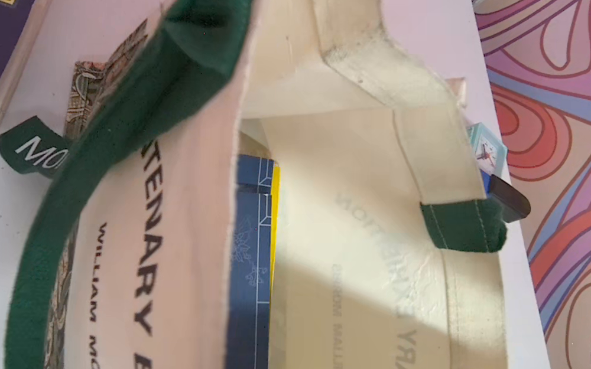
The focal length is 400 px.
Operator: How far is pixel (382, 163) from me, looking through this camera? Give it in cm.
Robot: About 24.0 cm.
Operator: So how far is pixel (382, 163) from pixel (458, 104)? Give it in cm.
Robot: About 4.7 cm.
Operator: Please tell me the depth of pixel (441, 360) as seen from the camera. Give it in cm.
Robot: About 24.2 cm.
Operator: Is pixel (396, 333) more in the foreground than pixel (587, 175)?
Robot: Yes.
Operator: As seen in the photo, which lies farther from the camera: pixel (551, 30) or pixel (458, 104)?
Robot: Pixel (551, 30).
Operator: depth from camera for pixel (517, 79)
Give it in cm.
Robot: About 66.4 cm.
